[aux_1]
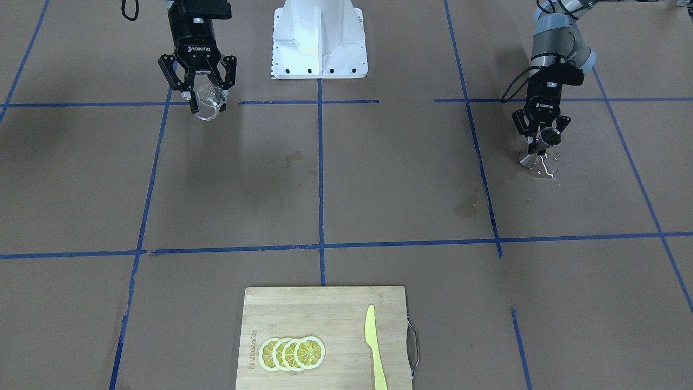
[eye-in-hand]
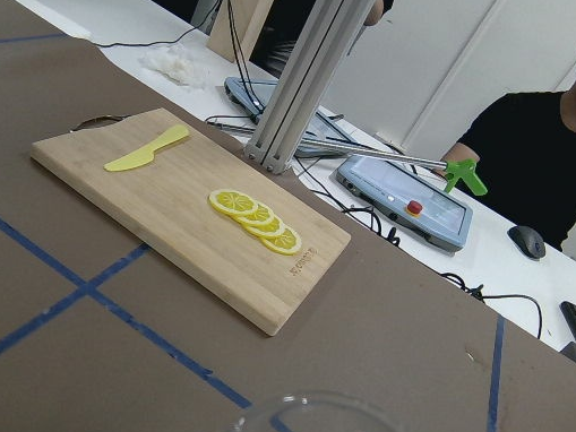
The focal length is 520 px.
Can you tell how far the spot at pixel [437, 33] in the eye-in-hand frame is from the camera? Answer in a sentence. The spot at pixel [437, 33] in the eye-in-hand frame has a depth from the camera of 2408 millimetres.
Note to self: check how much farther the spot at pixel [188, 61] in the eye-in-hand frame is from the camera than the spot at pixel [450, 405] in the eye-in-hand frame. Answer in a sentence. From the viewpoint, the spot at pixel [188, 61] in the eye-in-hand frame is farther than the spot at pixel [450, 405] in the eye-in-hand frame by approximately 622 millimetres.
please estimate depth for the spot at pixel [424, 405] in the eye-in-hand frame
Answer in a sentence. Seen from the camera, the spot at pixel [424, 405] in the eye-in-hand frame lies at a depth of 532 millimetres.
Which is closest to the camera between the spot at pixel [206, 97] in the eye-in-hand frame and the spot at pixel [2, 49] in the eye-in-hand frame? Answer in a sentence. Comparing the spot at pixel [206, 97] in the eye-in-hand frame with the spot at pixel [2, 49] in the eye-in-hand frame, the nearer to the camera is the spot at pixel [2, 49] in the eye-in-hand frame.
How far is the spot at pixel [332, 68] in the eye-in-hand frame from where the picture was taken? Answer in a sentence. The camera is separated from the spot at pixel [332, 68] in the eye-in-hand frame by 681 millimetres.
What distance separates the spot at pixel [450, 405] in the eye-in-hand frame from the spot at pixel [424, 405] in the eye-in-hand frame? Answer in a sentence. The vector from the spot at pixel [450, 405] in the eye-in-hand frame to the spot at pixel [424, 405] in the eye-in-hand frame has a length of 37 millimetres.
